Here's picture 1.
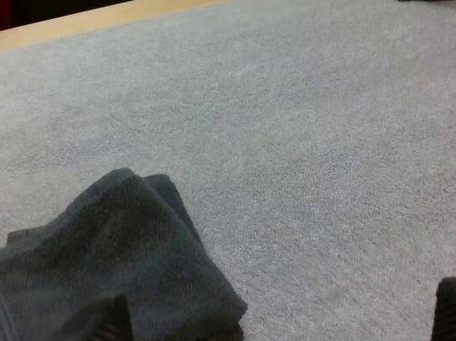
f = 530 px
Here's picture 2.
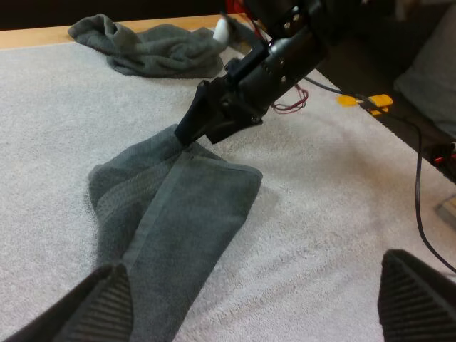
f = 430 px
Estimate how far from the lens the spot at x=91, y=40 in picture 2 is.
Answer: 27.7in
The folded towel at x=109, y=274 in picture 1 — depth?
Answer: 14.1in
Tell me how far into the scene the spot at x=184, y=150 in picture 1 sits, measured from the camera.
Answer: 19.5in
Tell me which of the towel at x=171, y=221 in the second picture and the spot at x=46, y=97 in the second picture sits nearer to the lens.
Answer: The towel at x=171, y=221 in the second picture
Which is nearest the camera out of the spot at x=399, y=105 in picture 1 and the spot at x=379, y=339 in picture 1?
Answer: The spot at x=379, y=339 in picture 1
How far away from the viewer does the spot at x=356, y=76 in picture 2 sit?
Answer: 53.0in
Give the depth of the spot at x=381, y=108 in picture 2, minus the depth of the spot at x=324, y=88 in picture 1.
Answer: 11.9in
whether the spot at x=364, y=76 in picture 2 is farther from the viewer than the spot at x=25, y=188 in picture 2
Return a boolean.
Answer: True
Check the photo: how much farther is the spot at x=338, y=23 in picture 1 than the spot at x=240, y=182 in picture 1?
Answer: 6.4in
